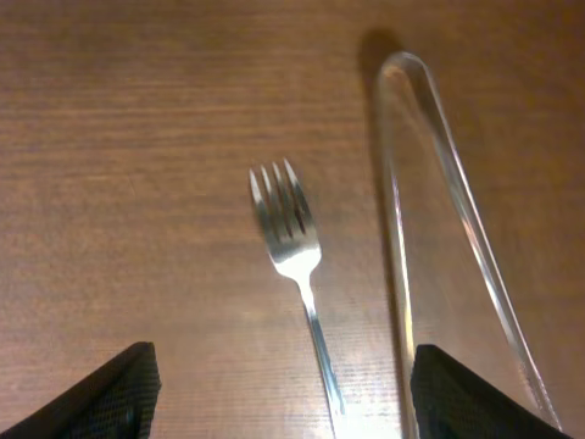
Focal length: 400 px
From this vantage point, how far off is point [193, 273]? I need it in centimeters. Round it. 20 centimeters.
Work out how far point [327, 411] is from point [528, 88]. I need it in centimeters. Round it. 20 centimeters.
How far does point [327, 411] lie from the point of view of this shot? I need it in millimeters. 222 millimeters.
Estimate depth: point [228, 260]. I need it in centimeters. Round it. 20 centimeters.
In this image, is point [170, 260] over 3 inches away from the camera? Yes.
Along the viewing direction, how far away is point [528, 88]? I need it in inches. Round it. 8 inches.
